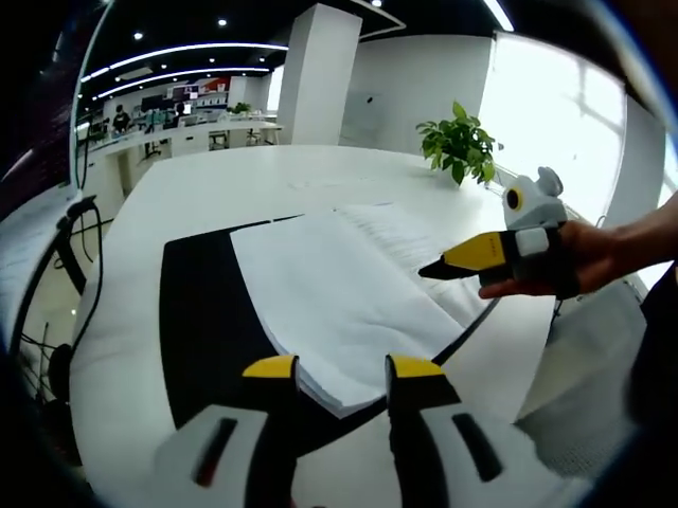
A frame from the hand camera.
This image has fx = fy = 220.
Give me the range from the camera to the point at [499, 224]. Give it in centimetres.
58.9 cm

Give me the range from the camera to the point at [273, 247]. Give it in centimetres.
30.2 cm

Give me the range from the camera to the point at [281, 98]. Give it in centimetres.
247.2 cm

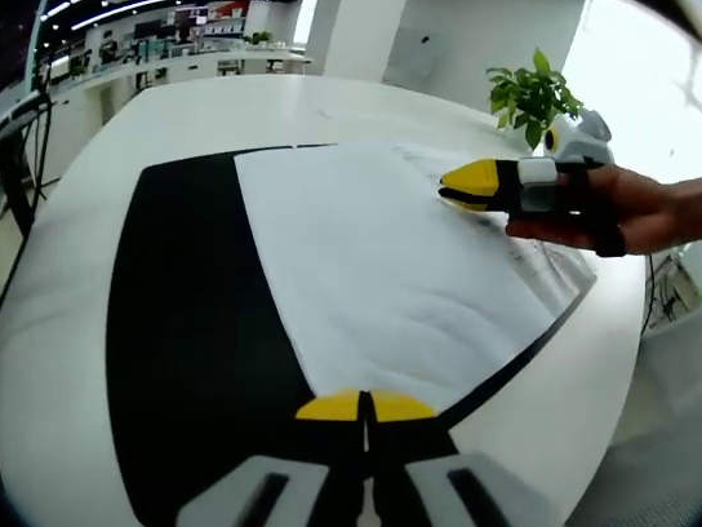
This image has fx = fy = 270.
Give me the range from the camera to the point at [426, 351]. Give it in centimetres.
14.4 cm

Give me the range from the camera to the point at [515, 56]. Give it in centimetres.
168.2 cm

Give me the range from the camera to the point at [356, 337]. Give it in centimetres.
14.4 cm

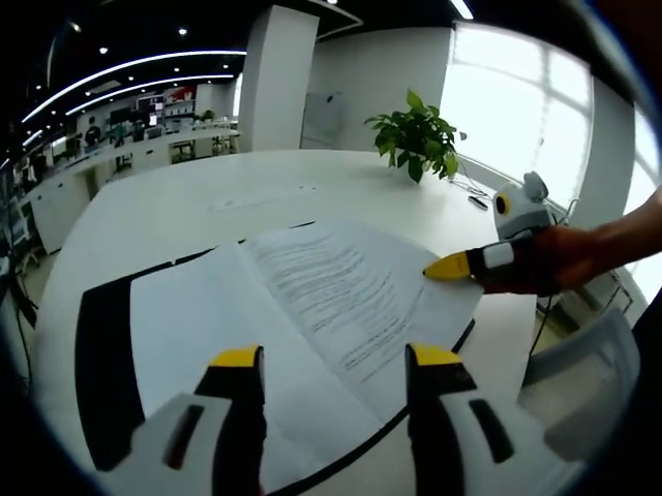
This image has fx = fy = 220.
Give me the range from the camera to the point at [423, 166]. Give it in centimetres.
73.1 cm

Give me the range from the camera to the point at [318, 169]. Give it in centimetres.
75.9 cm

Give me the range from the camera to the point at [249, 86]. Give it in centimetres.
207.0 cm

